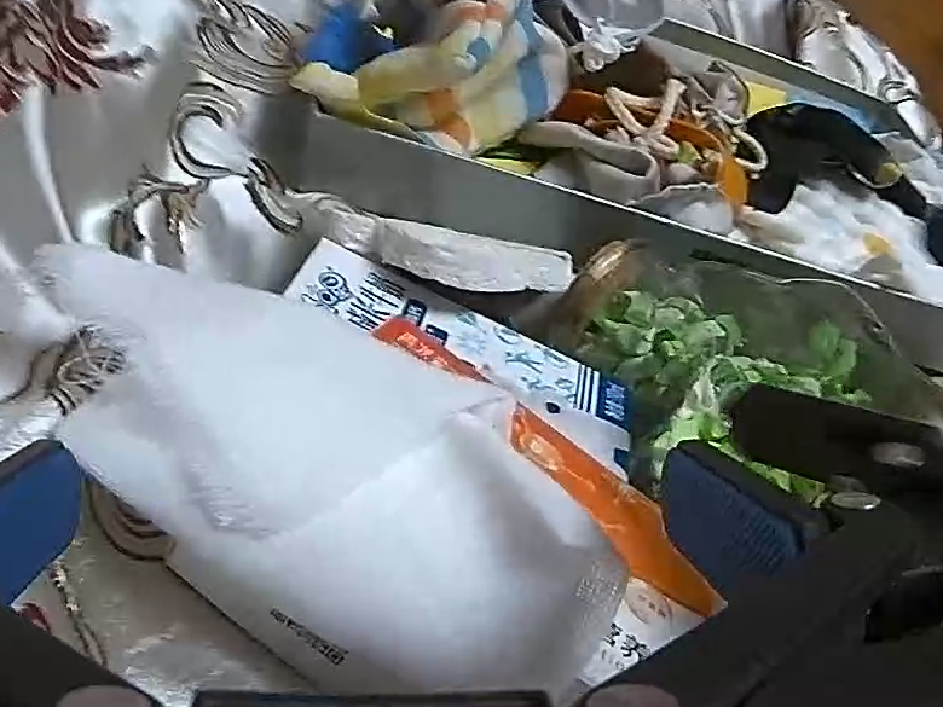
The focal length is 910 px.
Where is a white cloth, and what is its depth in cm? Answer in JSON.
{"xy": [311, 463], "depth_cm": 15.3}
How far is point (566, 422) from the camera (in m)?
0.25
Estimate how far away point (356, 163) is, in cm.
34.1
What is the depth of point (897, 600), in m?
0.08
